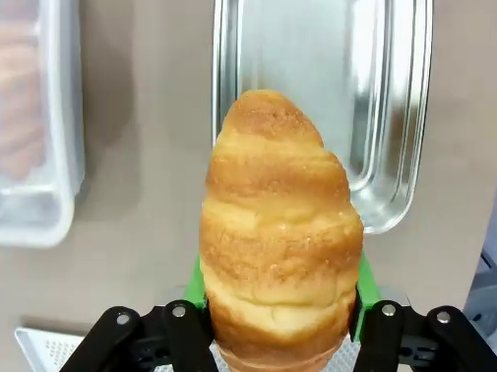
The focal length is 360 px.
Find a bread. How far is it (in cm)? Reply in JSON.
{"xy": [280, 241], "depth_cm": 9.4}
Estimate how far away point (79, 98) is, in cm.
21.7
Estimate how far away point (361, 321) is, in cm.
10.1
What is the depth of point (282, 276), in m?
0.09
